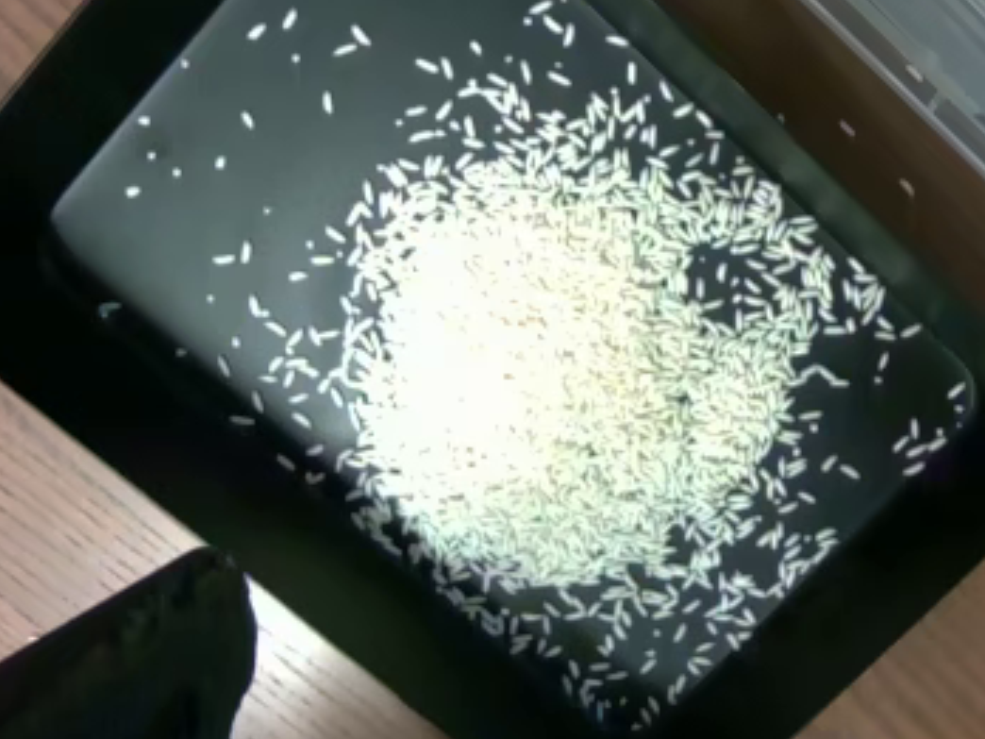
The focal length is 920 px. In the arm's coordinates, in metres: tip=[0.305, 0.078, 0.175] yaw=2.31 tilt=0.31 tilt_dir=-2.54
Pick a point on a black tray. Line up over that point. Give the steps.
Black tray: pixel (12, 284)
Spot straight below the gripper: (602, 286)
Gap right in the picture ≈ -0.170 m
Gap up in the picture ≈ 0.001 m
Picture right, in the arm's axes = (cos(yaw), sin(yaw)) = (cos(2.31), sin(2.31)) = (-0.674, 0.739)
Picture up, in the arm's axes = (-sin(yaw), cos(yaw)) = (-0.739, -0.674)
Move = gap right × picture right + gap up × picture up = -0.170 × (-0.674, 0.739) + 0.001 × (-0.739, -0.674) = (0.114, -0.126) m
New position = tip + move = (0.305, 0.078) + (0.114, -0.126) = (0.419, -0.048) m
Length of the move = √(0.114² + (-0.126)²) = 0.170 m
Lined up before the move (within 0.02 m)? 0.170 ≥ 0.02, so no
